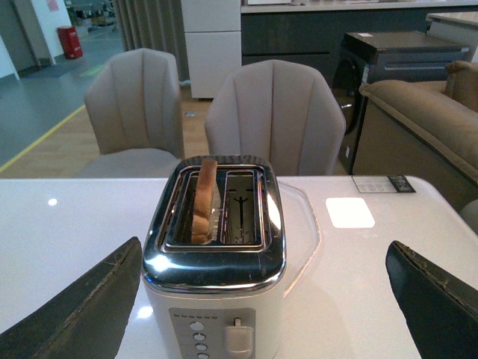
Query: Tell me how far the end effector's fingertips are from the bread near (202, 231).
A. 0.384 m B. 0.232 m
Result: B
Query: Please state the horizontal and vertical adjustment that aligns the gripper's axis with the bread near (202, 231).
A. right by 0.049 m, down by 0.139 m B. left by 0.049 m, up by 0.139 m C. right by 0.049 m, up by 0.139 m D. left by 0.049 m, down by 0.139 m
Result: D
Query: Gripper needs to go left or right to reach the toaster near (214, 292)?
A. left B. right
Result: A
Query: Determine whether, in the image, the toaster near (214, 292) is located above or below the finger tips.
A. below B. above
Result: A
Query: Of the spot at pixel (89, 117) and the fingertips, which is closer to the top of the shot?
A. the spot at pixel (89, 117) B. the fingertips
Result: A
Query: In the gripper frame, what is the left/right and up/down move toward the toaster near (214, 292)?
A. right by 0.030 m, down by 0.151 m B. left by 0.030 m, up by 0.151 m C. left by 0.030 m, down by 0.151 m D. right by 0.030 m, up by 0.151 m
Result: C
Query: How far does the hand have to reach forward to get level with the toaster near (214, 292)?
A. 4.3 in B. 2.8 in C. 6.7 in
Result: A
